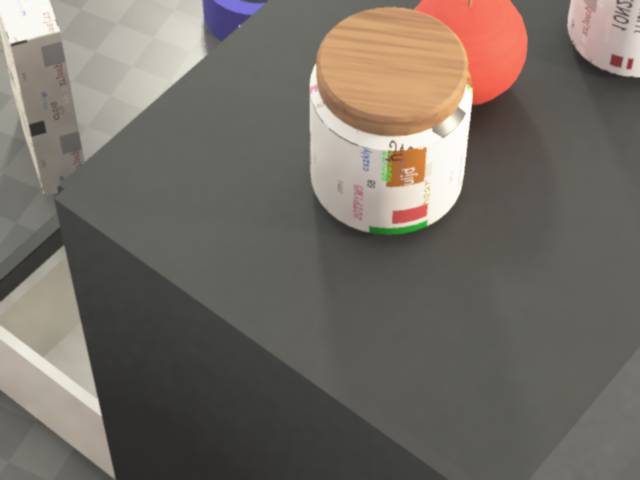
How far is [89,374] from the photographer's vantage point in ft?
4.25

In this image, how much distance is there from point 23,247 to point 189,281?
1.196 ft

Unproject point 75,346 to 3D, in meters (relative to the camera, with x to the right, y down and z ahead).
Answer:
(-0.189, 0.082, 1.310)

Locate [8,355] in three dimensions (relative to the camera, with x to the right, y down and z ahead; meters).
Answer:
(-0.224, 0.083, 1.219)

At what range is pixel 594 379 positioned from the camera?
0.86 meters

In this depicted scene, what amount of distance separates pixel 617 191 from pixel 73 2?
74.3 cm

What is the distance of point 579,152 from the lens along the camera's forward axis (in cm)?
94.1

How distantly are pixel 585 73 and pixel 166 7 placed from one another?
0.64m

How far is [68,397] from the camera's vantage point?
119.1 cm

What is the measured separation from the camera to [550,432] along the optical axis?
840mm

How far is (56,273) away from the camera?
1.25 m

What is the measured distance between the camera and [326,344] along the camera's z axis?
87.0 cm

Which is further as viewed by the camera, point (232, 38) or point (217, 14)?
point (217, 14)

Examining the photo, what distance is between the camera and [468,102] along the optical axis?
0.86 m

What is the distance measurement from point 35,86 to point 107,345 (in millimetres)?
340

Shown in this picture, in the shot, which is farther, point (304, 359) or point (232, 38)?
point (232, 38)
